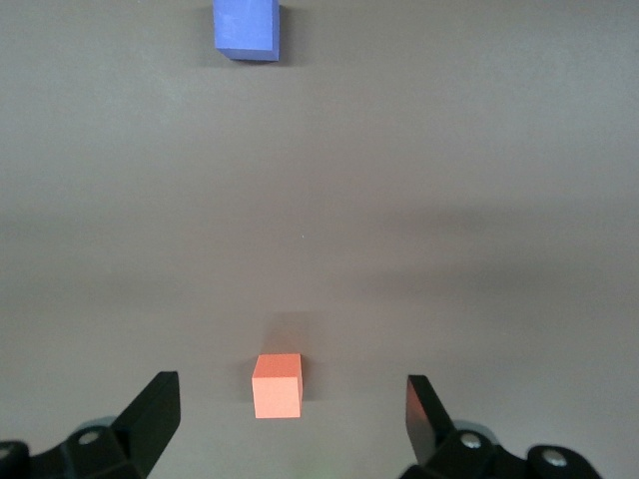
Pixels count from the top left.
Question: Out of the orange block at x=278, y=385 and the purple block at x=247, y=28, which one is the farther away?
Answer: The farther one is the orange block.

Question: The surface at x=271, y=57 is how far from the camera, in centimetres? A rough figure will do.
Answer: Roughly 43 centimetres from the viewpoint.

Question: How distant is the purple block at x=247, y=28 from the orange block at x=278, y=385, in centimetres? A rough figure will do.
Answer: I get 43 centimetres.

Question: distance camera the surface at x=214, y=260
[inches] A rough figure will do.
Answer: 21 inches, roughly.

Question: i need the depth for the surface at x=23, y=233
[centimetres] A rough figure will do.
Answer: About 51 centimetres from the camera.

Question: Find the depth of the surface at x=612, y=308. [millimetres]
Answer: Somewhere near 545 millimetres.

